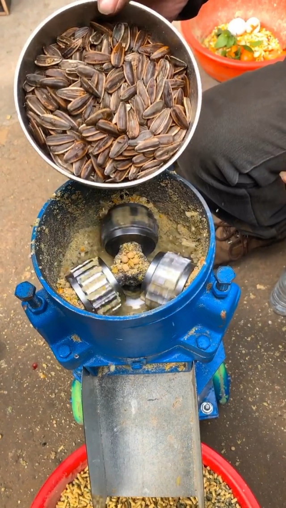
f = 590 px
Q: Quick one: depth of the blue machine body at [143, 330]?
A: About 53.0 centimeters.
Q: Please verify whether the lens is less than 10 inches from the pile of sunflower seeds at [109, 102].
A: Nope.
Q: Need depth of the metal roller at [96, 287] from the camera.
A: About 55.4 centimeters.
